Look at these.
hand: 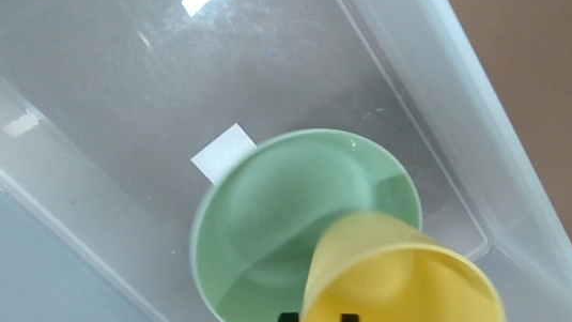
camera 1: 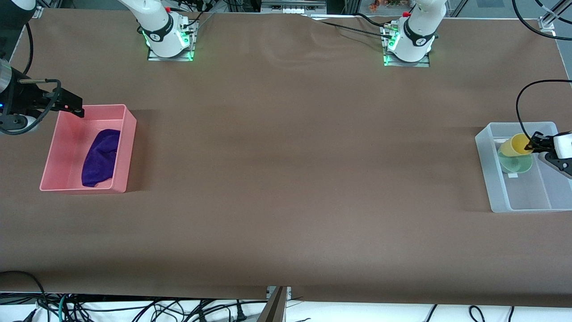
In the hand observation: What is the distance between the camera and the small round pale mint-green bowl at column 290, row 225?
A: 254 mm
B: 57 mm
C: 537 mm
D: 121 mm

A

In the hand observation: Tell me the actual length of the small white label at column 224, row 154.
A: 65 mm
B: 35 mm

B

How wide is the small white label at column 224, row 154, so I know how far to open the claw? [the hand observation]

18 mm

